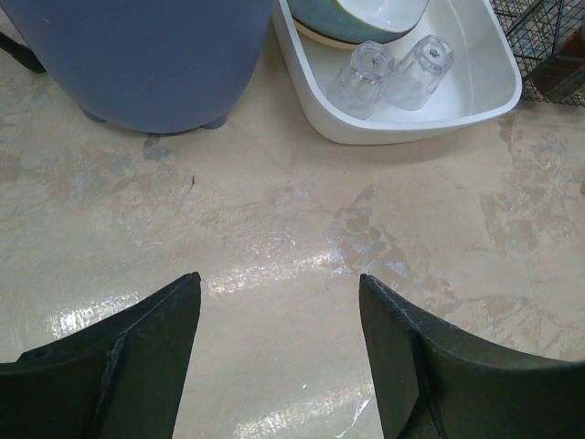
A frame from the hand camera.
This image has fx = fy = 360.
The distance from the camera to pixel (x=193, y=404) is 31 cm.
Of pixel (x=186, y=58) and pixel (x=346, y=267), nearest the camera position is pixel (x=186, y=58).
Pixel (x=68, y=119) lies at roughly 35 cm from the camera.
The range from the camera to pixel (x=284, y=187) is 39 cm.
